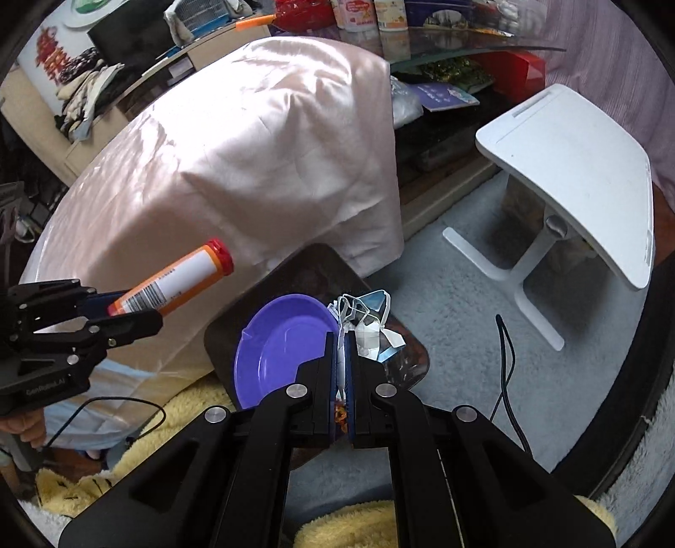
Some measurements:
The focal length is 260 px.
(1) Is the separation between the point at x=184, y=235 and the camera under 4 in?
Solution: Nope.
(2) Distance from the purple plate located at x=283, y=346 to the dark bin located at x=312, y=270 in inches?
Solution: 6.2 in.
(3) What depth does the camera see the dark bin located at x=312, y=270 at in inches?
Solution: 11.7 in.
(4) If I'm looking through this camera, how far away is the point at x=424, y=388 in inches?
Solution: 16.4 in.
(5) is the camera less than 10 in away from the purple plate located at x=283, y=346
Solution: Yep.
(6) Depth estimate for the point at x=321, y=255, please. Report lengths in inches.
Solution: 11.8 in.
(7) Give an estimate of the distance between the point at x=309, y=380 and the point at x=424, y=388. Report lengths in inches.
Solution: 15.8 in.
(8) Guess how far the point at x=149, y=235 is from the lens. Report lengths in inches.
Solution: 7.3 in.
